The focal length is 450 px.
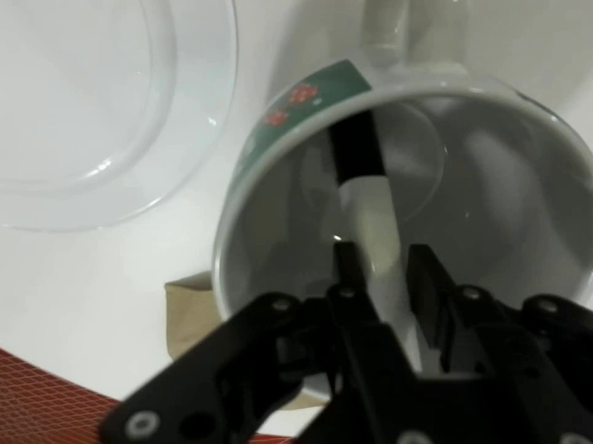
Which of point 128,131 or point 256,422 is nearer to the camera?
point 256,422

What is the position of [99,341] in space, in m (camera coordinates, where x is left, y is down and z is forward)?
(0.118, 0.071, 0.271)

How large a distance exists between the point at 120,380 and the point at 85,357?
0.027 meters

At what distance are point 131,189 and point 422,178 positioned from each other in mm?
138

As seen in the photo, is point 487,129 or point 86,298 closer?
point 487,129

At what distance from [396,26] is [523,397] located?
0.143m

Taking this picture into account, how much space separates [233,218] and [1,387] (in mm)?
720

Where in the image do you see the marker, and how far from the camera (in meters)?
(372, 216), 0.164 meters

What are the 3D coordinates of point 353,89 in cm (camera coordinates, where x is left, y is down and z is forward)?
(-1.4, -3.3, 11.4)

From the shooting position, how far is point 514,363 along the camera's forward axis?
9.1cm

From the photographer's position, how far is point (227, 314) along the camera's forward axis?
0.137 meters

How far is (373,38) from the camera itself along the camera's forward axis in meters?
0.177

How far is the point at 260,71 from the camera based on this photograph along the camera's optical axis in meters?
0.193

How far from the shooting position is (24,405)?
2.223 feet

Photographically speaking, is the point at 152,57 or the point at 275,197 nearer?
the point at 152,57

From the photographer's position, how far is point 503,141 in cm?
16.6

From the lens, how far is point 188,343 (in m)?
0.256

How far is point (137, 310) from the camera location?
0.259 m
